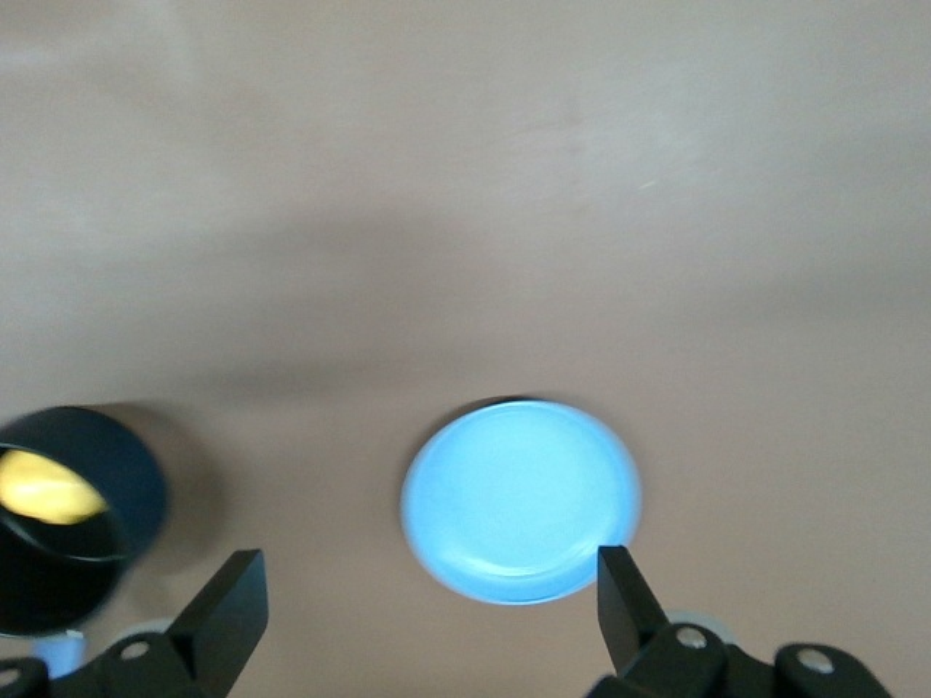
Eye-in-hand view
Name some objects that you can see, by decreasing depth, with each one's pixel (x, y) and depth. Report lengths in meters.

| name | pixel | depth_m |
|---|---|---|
| light blue object | [512, 502] | 0.497 |
| dark blue cup | [54, 578] | 0.485 |
| yellow object | [40, 487] | 0.441 |

